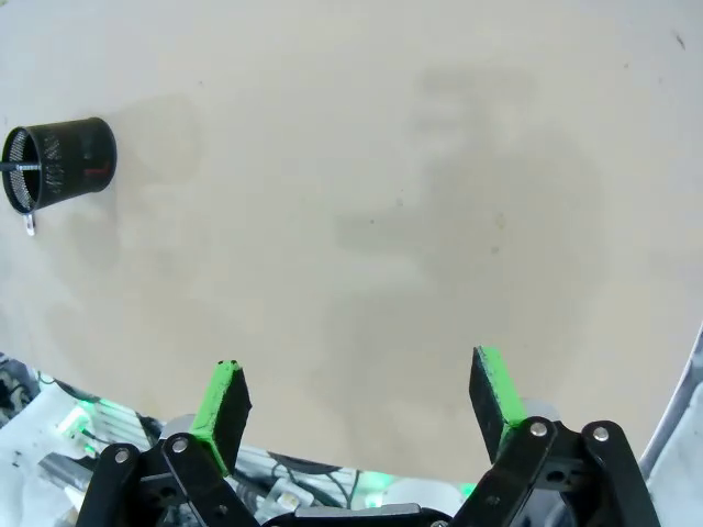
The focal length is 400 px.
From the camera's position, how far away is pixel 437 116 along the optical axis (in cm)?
27.0

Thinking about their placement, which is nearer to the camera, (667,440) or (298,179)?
(298,179)

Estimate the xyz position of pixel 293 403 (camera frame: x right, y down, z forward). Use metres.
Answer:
(-0.060, 0.136, 0.390)

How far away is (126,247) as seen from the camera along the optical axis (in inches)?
14.51

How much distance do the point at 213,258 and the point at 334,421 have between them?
7.92 inches

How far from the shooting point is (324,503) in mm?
637

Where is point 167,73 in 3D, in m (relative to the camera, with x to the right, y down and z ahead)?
(-0.164, -0.176, 0.297)

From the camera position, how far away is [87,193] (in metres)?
0.329

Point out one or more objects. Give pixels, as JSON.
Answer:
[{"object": "black mesh pen holder", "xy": [56, 163]}]

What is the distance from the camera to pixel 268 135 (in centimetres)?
30.0

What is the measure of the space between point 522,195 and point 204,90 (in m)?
0.270

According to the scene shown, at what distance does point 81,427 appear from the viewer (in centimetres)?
70.6

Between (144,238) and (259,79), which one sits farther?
(144,238)

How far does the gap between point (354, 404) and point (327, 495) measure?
0.382 meters

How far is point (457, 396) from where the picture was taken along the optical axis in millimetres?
348

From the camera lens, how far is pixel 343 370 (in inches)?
14.26

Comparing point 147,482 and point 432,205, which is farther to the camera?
point 432,205

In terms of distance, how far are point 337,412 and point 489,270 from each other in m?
0.204
